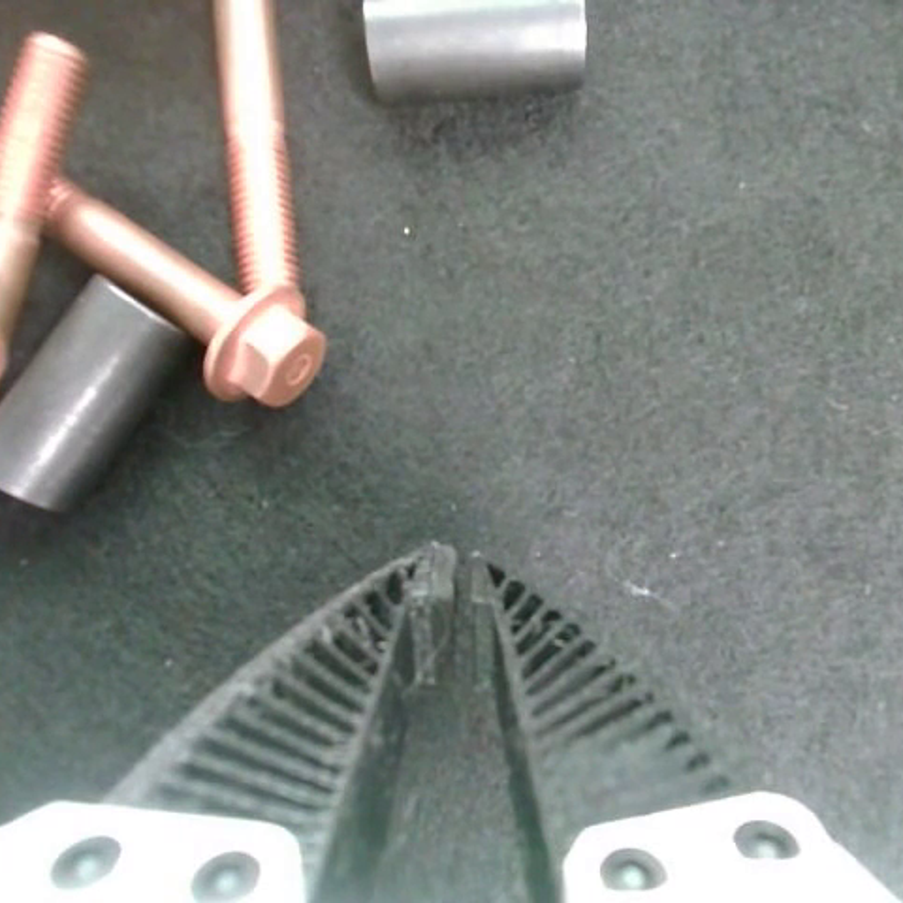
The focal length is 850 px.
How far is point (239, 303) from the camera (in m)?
0.153
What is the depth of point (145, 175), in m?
0.175
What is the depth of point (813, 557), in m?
0.165
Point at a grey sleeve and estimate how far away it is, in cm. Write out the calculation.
Location: (471, 47)
Endpoints: (365, 50), (586, 50)
Size in the image = 586 - 365 = 221 px
Real size: about 4.2 cm
Depth = focal length * real size / size in the image = 850 * 4.2 / 221 = 16.2 cm
